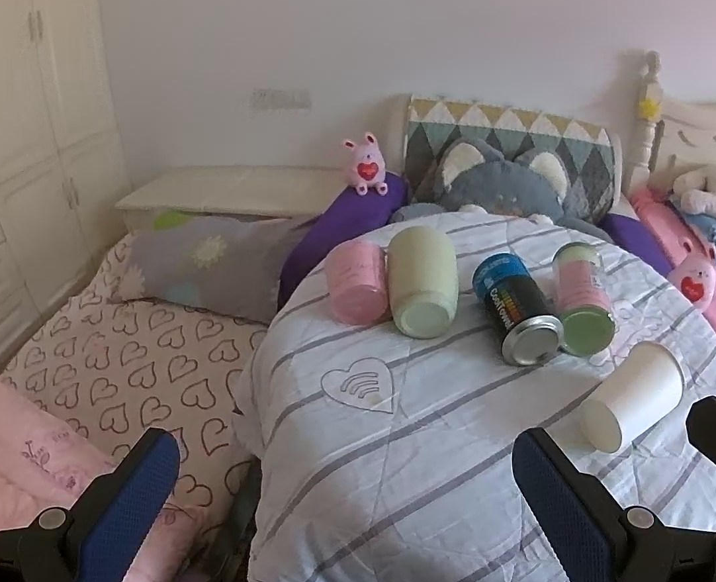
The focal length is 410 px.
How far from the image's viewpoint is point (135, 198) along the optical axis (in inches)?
59.45

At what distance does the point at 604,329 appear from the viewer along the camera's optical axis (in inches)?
13.99

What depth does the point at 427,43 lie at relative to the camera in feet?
3.900

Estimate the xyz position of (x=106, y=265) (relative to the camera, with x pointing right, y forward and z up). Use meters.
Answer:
(-0.961, 1.354, 0.109)

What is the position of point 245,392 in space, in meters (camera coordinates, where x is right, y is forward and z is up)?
(-0.138, 0.479, -0.124)

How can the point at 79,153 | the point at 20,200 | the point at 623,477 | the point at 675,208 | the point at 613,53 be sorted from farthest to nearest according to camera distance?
the point at 79,153
the point at 20,200
the point at 675,208
the point at 613,53
the point at 623,477

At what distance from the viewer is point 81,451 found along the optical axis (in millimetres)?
565

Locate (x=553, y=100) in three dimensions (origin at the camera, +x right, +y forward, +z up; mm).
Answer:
(662, 1158, 650)

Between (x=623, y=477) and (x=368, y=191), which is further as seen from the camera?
(x=368, y=191)

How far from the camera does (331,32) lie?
1.258m

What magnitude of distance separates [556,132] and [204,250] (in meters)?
1.150

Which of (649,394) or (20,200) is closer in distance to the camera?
(649,394)

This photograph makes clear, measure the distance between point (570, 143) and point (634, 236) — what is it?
361 millimetres

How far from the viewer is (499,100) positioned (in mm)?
1226

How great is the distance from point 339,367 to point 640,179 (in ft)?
4.412

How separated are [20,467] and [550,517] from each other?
764 mm

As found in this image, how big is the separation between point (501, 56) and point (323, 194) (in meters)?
0.787

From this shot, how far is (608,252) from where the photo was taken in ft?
1.822

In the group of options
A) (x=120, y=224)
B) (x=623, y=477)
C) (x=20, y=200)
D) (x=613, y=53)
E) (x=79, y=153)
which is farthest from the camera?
(x=120, y=224)

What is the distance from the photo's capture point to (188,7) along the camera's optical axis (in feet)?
4.281

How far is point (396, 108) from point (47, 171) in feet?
4.913

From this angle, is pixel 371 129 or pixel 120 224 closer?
pixel 371 129

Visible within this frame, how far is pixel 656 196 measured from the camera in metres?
1.140
